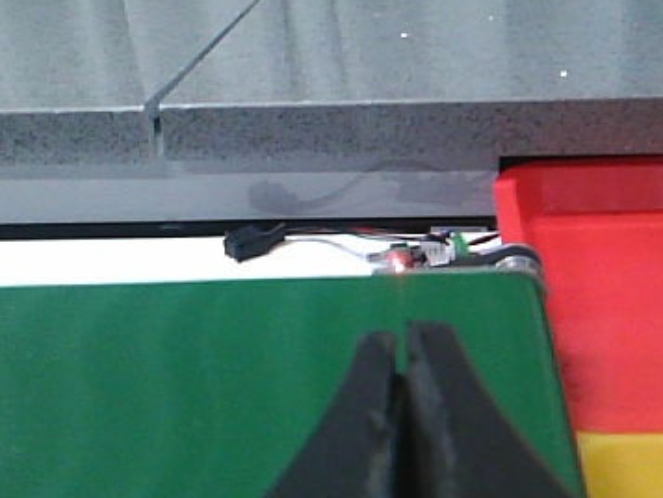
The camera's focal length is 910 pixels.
* **the point at (567, 233) to the point at (392, 402) straight line (cm):** 50.6
* **nearest to cam (the point at (285, 348)|the point at (448, 240)):** point at (285, 348)
* **farther from lens, the point at (23, 279) or the point at (56, 335):** point at (23, 279)
* **the point at (392, 402) camera depth (cm):** 9.5
* **the point at (617, 134) depth value (cm):** 55.4
* **the point at (567, 233) depth (cm):** 57.9
